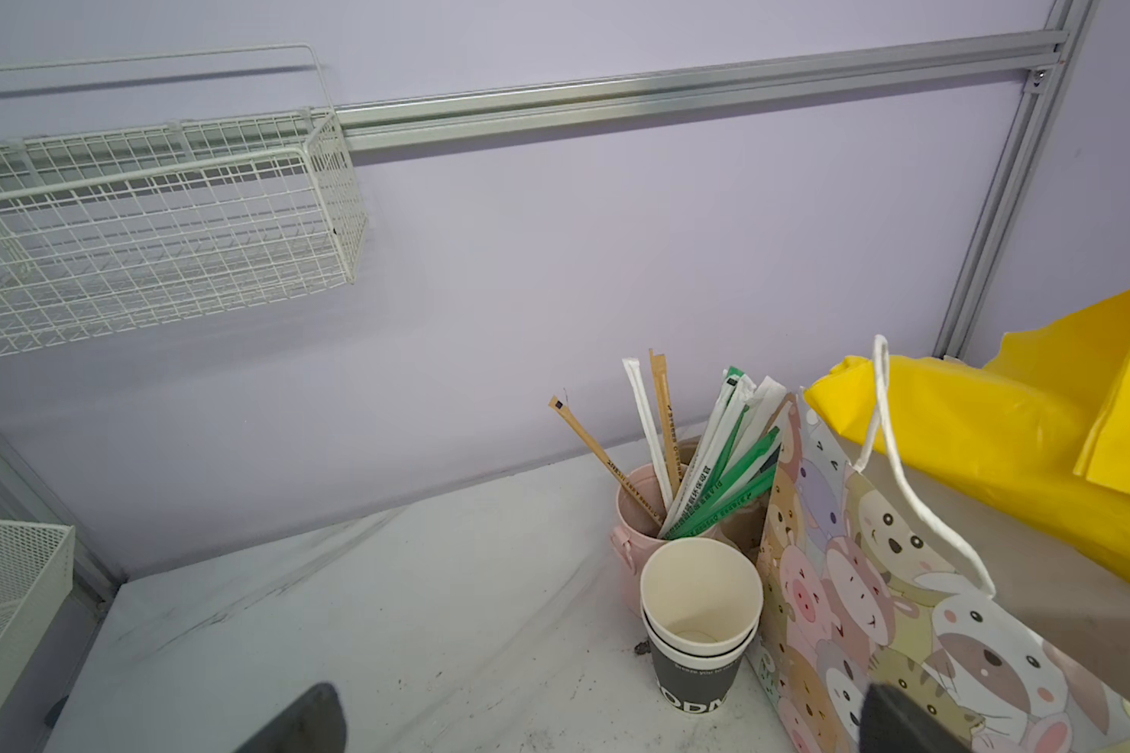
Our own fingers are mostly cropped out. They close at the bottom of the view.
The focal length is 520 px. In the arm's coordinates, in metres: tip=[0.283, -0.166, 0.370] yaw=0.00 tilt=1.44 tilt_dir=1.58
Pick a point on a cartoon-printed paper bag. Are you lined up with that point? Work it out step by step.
Cartoon-printed paper bag: pixel (883, 599)
Where the gripper would land if lowered straight down: below the image
Error right in the image: about 0.138 m
Error up in the image: about 0.120 m
Image right, in the arm's axes = (cos(yaw), sin(yaw)) = (cos(0.00), sin(0.00)) = (1.000, 0.000)
Image up, in the arm's axes = (-sin(yaw), cos(yaw)) = (0.000, 1.000)
Move = error right * image right + error up * image up = 0.138 * (1.000, 0.000) + 0.120 * (0.000, 1.000) = (0.138, 0.120) m
Target = tip + move = (0.283, -0.166) + (0.138, 0.120) = (0.421, -0.046) m
Length of the move = sqrt(0.138^2 + 0.120^2) = 0.183 m
Lined up (within 0.02 m)? 0.183 >= 0.02, so no
